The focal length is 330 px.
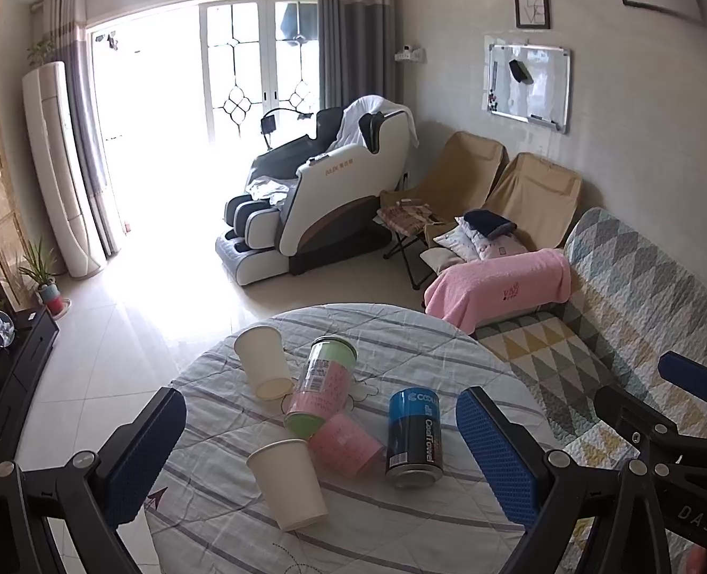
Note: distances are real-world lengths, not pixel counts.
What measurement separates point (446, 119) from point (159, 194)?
2529 millimetres

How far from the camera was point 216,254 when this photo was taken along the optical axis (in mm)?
2203

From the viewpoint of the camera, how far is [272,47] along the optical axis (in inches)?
83.00

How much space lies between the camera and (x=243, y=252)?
5.975 ft

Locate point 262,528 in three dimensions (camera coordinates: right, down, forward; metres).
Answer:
(-0.089, 0.257, 0.268)

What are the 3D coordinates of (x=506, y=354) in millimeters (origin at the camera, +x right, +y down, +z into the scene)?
(495, 211, 952)

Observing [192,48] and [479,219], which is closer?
[479,219]

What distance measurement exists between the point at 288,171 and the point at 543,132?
5.297ft

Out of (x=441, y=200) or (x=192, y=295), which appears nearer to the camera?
(x=192, y=295)

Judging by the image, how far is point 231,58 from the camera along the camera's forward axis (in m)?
2.050

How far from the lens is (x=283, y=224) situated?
5.647ft

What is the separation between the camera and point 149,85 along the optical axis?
2005 mm

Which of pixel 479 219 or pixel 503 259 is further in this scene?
pixel 479 219

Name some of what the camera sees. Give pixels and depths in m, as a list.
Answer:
- round table (378, 572): 0.235 m
- small pink cup (346, 445): 0.319 m
- massage chair (321, 200): 1.760 m

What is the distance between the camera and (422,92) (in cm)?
217.8

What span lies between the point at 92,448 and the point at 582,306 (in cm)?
201.7

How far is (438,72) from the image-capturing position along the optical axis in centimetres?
192.3

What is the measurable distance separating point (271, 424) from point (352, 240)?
5.919 ft
